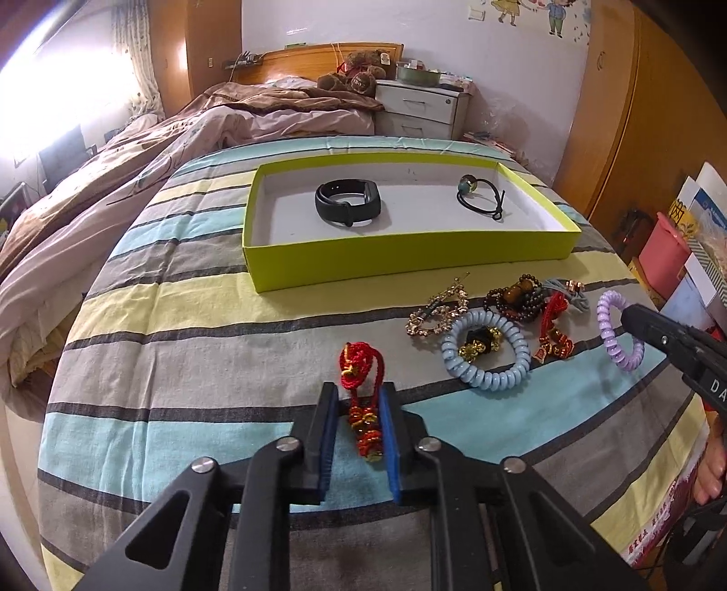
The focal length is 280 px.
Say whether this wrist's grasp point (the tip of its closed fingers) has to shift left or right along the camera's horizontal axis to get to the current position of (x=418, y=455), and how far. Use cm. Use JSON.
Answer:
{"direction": "right", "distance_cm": 1.7}

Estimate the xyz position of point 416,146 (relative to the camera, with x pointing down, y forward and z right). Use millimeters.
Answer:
(-269, 371, 87)

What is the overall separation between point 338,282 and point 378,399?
0.084 meters

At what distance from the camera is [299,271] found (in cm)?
15.9

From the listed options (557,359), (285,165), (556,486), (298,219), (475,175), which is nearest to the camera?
(556,486)

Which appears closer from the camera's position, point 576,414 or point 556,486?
point 556,486

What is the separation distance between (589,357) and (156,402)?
268 millimetres

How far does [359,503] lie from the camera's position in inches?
3.76

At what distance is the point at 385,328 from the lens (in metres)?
0.155

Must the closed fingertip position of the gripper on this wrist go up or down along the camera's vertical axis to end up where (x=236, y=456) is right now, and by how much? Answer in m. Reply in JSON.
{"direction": "down", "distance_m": 0.026}

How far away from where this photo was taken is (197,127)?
51.1 centimetres

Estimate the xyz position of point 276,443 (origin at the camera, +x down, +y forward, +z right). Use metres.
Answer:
(0.038, 0.076, -0.026)

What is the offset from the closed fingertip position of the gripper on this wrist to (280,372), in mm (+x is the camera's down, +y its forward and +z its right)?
(-8, 4, -40)

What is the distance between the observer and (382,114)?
1073 millimetres

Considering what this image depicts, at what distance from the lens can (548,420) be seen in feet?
0.386

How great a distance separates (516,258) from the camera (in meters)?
0.195

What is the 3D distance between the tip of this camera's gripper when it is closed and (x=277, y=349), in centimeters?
4.9

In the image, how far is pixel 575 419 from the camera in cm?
11.6

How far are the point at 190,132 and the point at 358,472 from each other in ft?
2.648

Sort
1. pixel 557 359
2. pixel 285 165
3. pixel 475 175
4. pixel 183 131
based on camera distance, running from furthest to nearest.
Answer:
1. pixel 183 131
2. pixel 475 175
3. pixel 285 165
4. pixel 557 359

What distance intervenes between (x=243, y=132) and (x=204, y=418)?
88.8cm

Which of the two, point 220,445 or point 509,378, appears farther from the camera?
point 509,378

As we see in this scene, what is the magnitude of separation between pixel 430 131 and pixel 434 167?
1.073 metres

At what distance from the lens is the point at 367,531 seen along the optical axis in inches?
3.44

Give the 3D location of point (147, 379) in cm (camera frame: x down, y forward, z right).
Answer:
(3.5, 12.1, -12.0)

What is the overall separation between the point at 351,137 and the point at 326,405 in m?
0.424

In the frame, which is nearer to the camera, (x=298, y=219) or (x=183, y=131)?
(x=298, y=219)
